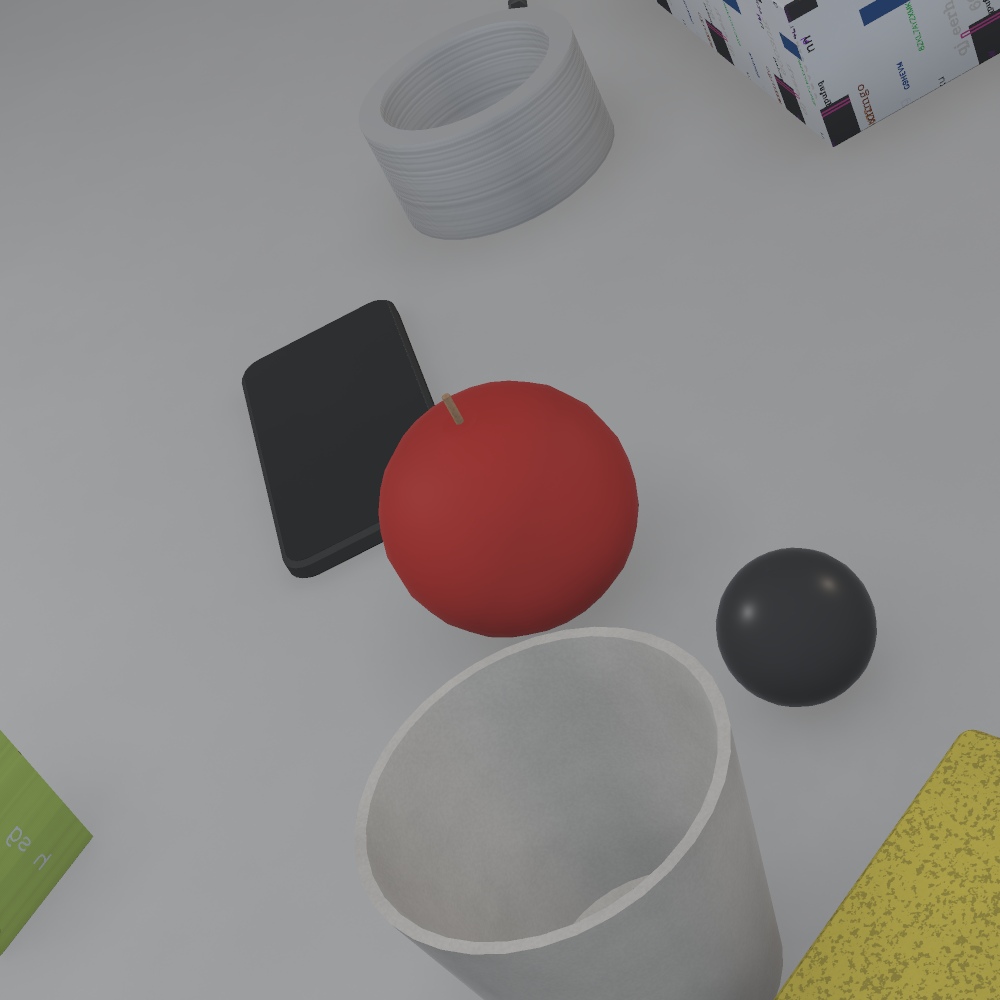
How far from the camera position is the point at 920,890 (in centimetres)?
42.4

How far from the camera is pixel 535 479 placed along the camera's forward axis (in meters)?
0.534

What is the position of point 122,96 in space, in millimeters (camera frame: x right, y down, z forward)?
(-208, -223, 1039)

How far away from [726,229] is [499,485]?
21.1 centimetres

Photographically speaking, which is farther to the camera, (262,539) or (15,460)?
(15,460)

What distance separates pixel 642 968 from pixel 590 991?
1.2cm

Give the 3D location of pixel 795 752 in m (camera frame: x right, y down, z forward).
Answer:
(0.079, 0.068, 0.504)

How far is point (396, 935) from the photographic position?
515 mm

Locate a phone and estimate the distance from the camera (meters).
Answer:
(333, 431), 0.694 meters

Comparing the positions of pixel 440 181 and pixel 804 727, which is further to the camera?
pixel 440 181

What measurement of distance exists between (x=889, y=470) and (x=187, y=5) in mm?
672

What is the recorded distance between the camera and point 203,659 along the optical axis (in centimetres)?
64.0

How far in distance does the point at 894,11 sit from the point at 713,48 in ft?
0.418

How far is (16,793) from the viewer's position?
570 millimetres

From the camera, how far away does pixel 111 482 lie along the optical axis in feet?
2.453

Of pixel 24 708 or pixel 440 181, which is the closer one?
pixel 24 708

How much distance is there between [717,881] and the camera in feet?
1.330

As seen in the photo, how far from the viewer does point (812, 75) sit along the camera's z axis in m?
0.692
